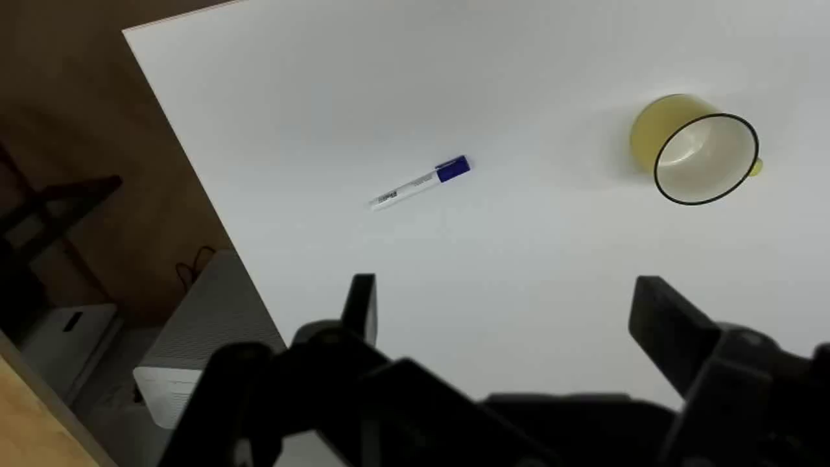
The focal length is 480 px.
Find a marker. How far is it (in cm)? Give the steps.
Location: (450, 169)
Endpoints: (370, 207), (467, 161)
Span in pixels = sqrt((467 - 370)^2 + (207 - 161)^2) = 107 px
True span: about 13.3 cm
Distance = focal length * true span / span in pixels = 480 * 13.3 / 107 = 59.7 cm
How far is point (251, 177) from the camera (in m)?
0.589
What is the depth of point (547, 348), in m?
0.735
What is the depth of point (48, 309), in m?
1.741
